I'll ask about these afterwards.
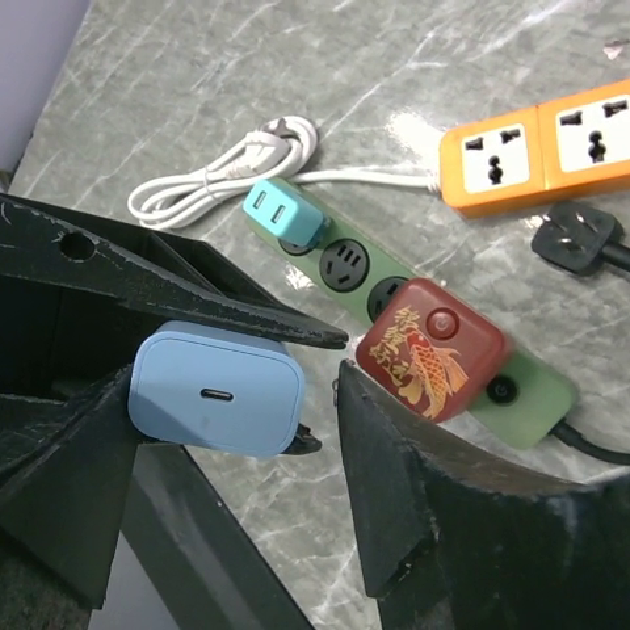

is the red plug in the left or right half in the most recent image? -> right
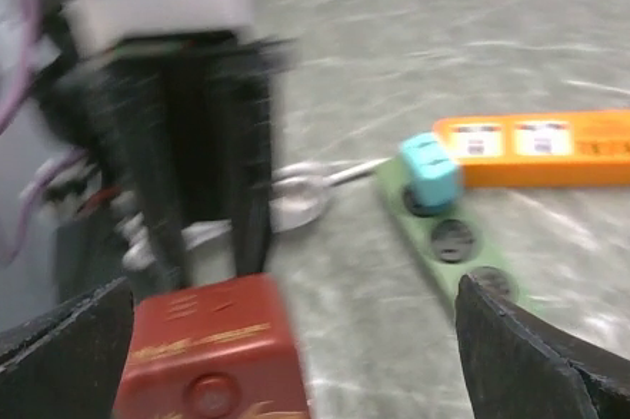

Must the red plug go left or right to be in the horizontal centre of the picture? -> right
